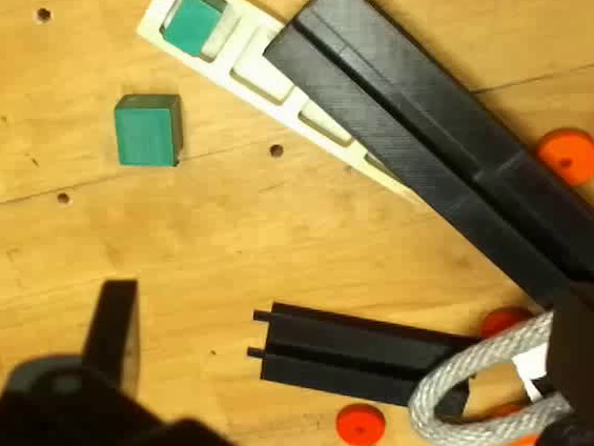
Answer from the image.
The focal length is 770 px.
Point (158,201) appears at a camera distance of 54.0 cm.
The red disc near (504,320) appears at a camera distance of 55.9 cm.
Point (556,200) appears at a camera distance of 48.8 cm.
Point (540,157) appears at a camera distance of 50.1 cm.
